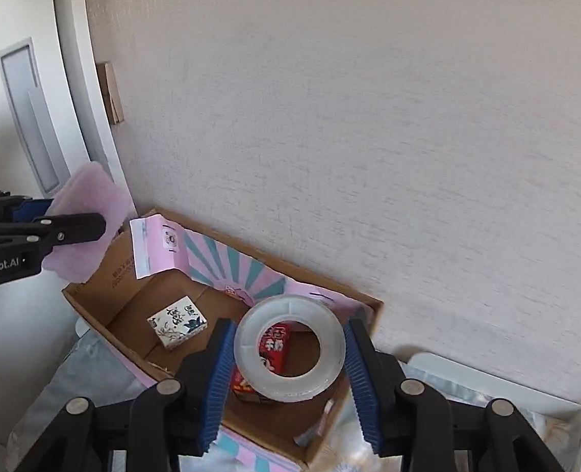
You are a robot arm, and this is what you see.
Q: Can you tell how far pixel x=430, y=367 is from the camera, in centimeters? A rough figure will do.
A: 32 centimeters.
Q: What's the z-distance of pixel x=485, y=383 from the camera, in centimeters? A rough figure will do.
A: 30 centimeters.
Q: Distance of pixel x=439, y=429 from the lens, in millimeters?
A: 55 millimeters.
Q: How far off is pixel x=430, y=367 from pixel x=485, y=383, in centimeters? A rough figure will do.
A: 8 centimeters.
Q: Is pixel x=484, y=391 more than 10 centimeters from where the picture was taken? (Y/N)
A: Y.
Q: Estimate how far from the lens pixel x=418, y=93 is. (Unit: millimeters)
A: 183 millimeters.
